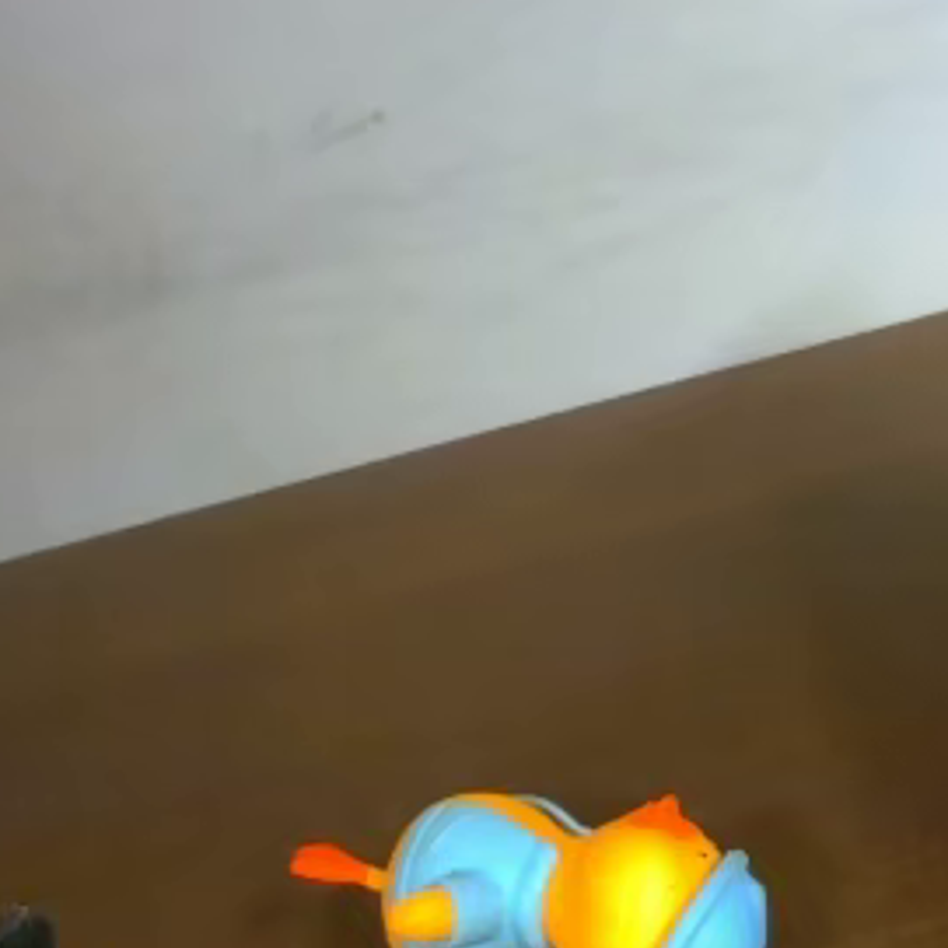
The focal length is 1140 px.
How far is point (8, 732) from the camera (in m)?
0.471
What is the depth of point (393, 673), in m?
0.449
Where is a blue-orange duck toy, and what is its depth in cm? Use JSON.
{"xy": [515, 890], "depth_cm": 27.9}
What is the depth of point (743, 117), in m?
0.567
